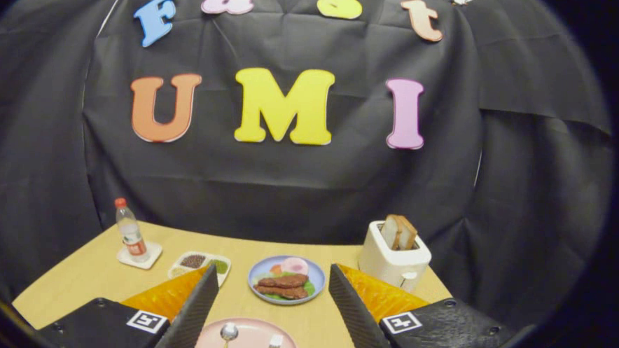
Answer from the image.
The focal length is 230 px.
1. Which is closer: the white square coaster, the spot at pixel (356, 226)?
the white square coaster
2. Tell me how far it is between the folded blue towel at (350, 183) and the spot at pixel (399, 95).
folded blue towel not found
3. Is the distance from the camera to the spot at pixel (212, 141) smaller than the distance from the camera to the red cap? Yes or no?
no
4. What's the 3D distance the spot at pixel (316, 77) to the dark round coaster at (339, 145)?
not in frame
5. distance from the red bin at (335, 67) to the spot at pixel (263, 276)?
not found
